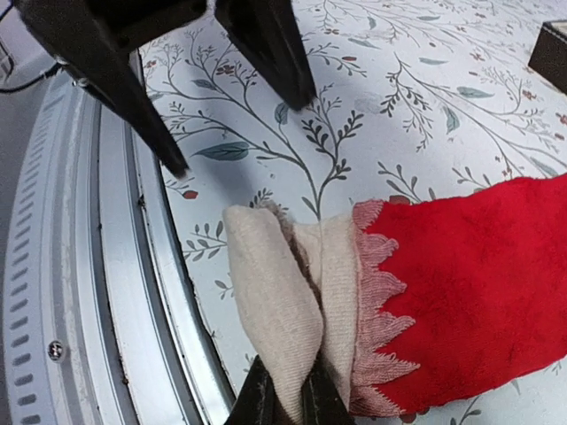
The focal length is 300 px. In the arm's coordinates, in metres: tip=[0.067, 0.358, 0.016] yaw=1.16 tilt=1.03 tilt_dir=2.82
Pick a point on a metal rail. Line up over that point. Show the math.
Metal rail: at (89, 292)
Where the gripper would land: (289, 365)
Offset right in the picture: about -0.101 m
Offset up in the picture: about 0.029 m
Picture right, in the arm's axes = (cos(yaw), sin(yaw)) = (cos(1.16), sin(1.16)) = (0.399, 0.917)
Picture up, in the arm's axes = (-sin(yaw), cos(yaw)) = (-0.917, 0.399)
Move = offset right * picture right + offset up * picture up = -0.101 * (0.399, 0.917) + 0.029 * (-0.917, 0.399) = (-0.067, -0.081) m
Goal = tip + move = (0.067, 0.358) + (-0.067, -0.081) = (0.000, 0.277) m
Length of the move = sqrt((-0.067)^2 + (-0.081)^2) = 0.105 m
Lined up before the move (within 0.02 m)? 0.105 >= 0.02, so no
